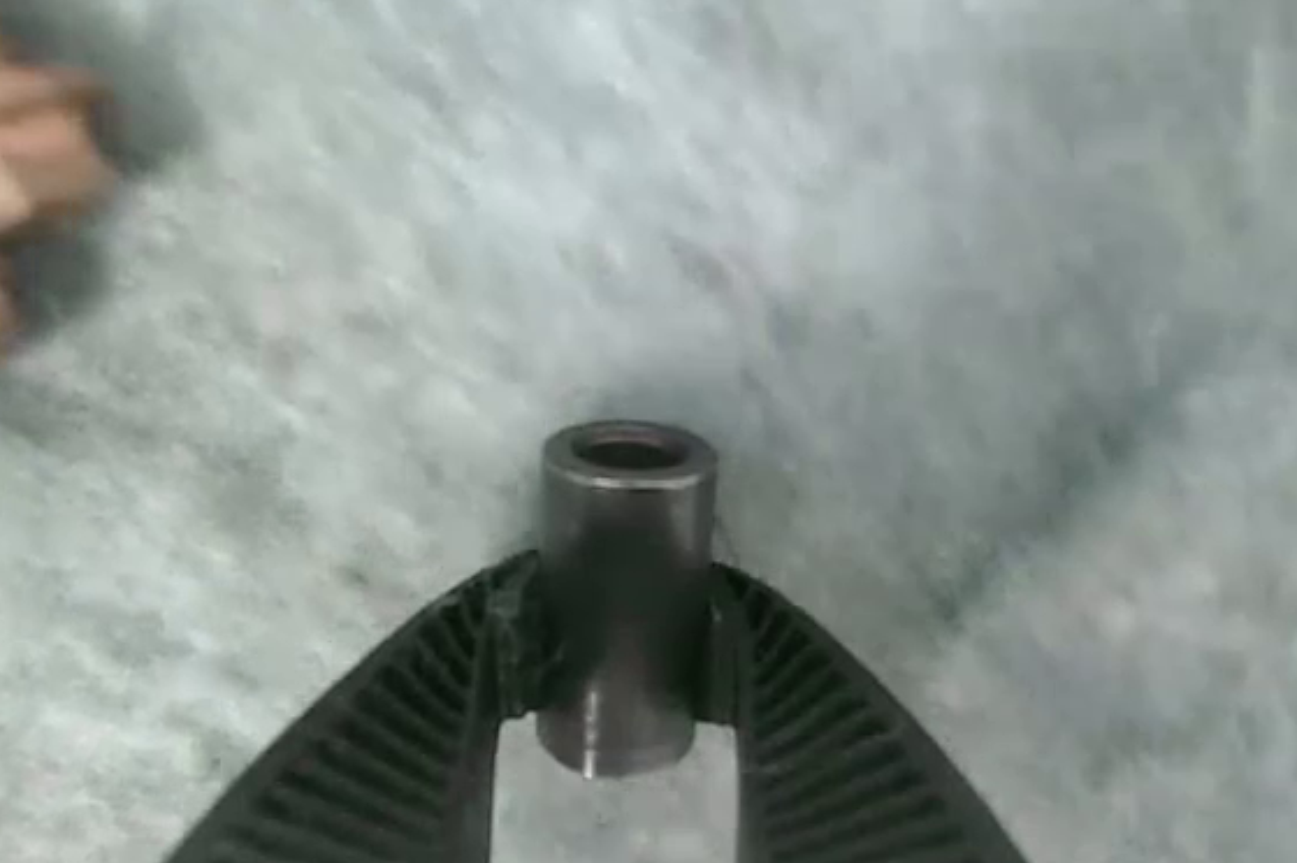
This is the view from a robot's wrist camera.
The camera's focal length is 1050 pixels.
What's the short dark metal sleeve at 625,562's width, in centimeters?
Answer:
~1.7 cm
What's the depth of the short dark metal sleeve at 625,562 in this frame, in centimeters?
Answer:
~10.7 cm
